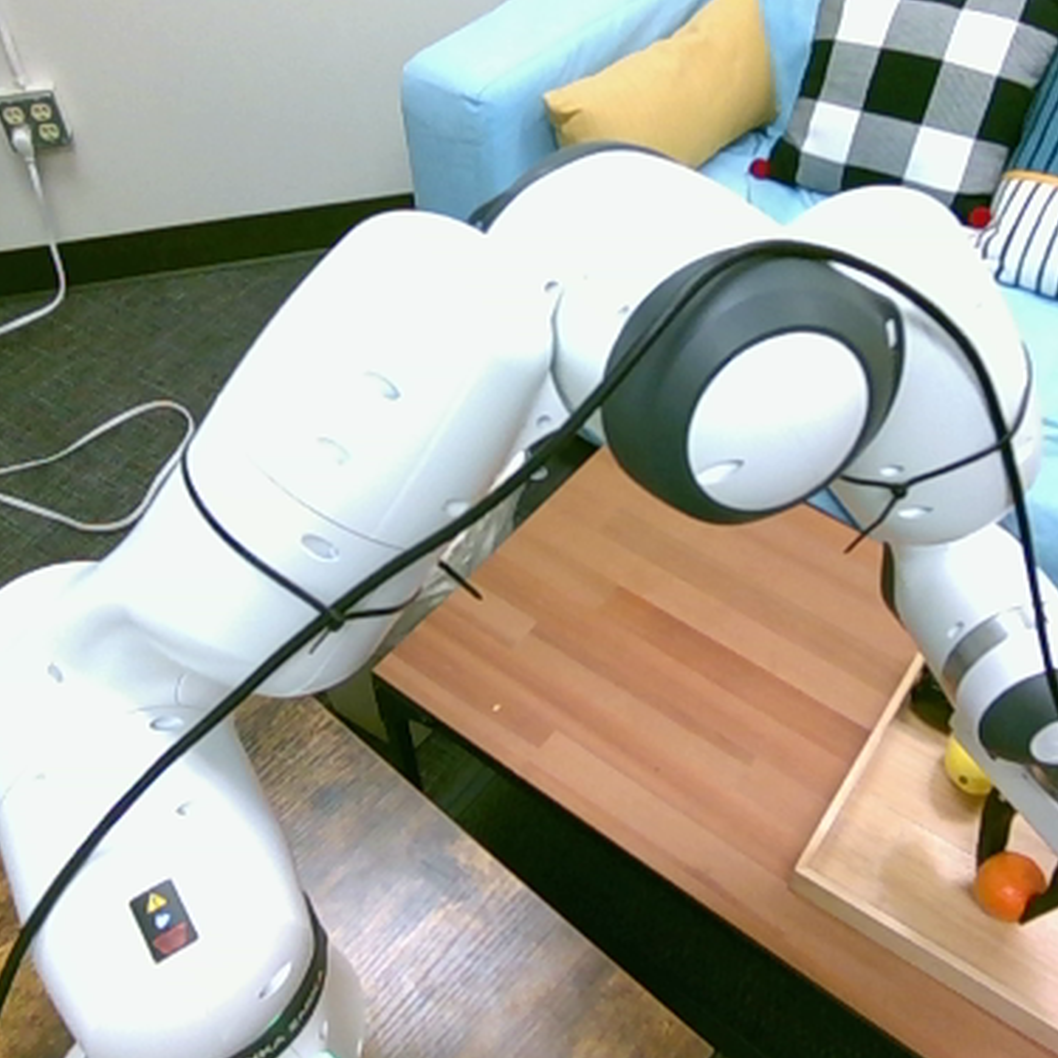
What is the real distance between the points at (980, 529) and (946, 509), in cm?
2.8
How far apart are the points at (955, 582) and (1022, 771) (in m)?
0.206
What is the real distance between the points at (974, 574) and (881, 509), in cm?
22.3
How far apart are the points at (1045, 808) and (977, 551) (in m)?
0.224
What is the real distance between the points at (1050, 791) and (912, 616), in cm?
19.0
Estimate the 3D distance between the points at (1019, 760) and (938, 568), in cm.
12.7
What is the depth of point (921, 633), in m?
0.730
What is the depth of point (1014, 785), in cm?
83.7
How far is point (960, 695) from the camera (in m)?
0.693
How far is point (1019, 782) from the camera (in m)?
0.831
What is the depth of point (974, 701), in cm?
68.0
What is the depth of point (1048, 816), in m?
0.809
